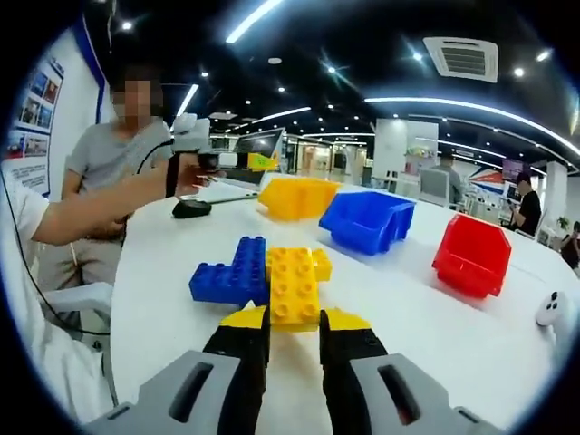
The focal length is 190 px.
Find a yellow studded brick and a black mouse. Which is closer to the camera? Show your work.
Yellow studded brick: pixel (293, 285), depth ≈ 12.3 cm
Black mouse: pixel (191, 208), depth ≈ 39.6 cm
Compare the depths: 12.3 < 39.6
Closer to the camera: yellow studded brick
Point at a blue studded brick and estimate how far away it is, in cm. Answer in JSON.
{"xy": [230, 272], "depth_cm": 15.9}
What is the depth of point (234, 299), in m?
0.14
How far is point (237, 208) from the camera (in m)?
0.49
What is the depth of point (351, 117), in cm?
452.0
